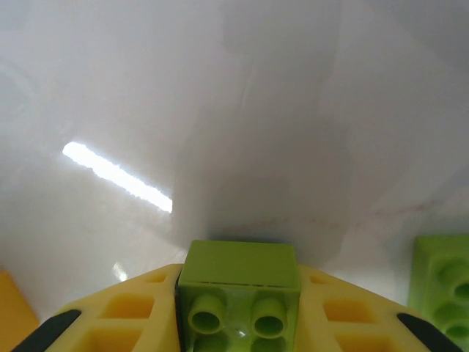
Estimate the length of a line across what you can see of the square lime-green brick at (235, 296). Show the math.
Real size ≈ 3.0 cm
Edges: (179, 296), (298, 296)
Apparent size = 298 - 179 = 119 px
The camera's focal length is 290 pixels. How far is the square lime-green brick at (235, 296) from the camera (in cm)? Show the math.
Depth = focal length * real size / apparent size = 290 * 3.0 / 119 = 7.3 cm
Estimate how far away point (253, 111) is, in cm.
7.7
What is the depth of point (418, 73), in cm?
6.8
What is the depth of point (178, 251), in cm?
10.1
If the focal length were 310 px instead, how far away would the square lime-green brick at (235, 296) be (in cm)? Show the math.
Depth = focal length * real size / apparent size = 310 * 3.0 / 119 = 7.8 cm
